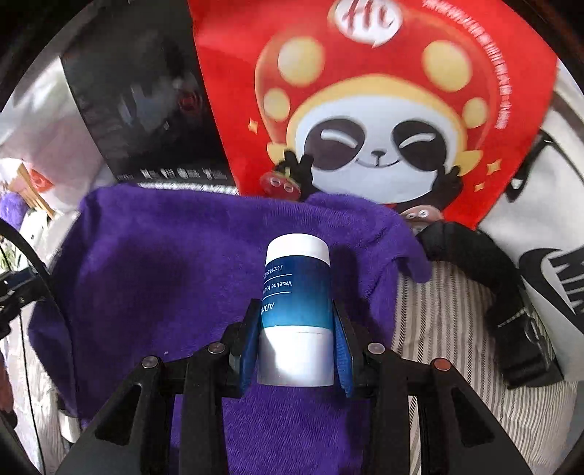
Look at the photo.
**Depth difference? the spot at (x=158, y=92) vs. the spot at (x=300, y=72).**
0.031 metres

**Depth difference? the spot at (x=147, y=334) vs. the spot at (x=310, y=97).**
0.026 metres

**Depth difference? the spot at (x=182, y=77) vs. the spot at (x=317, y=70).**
0.023 metres

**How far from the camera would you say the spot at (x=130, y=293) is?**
0.153 metres

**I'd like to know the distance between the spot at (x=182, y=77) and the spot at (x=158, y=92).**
0.031 metres

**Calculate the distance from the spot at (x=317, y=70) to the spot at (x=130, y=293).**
0.214 metres

